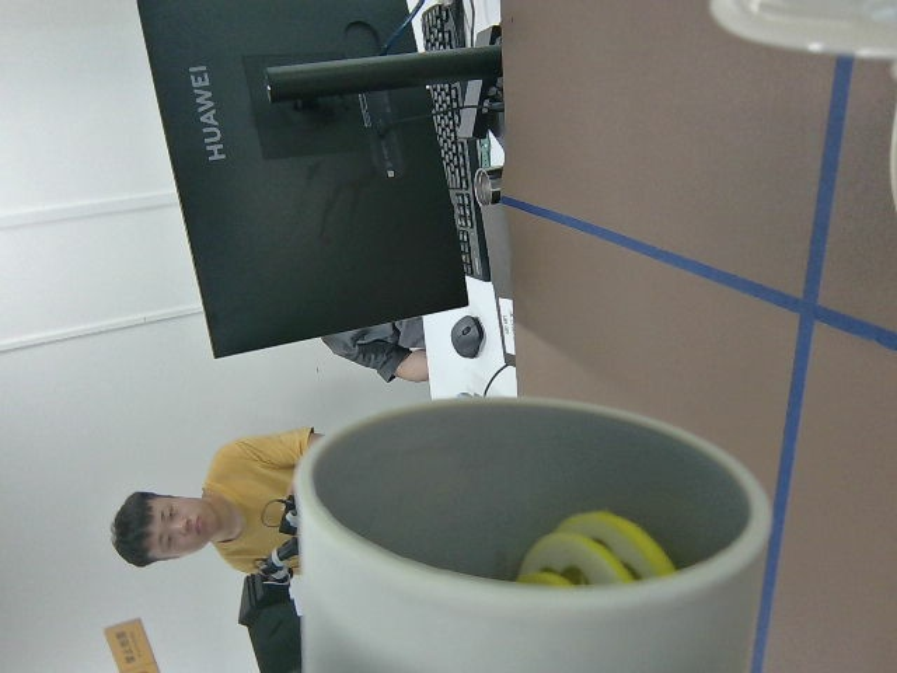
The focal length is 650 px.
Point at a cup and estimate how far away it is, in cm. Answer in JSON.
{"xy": [425, 501], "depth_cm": 15.1}
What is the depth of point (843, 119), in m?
0.34
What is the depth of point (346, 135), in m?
0.78
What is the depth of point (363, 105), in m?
0.79
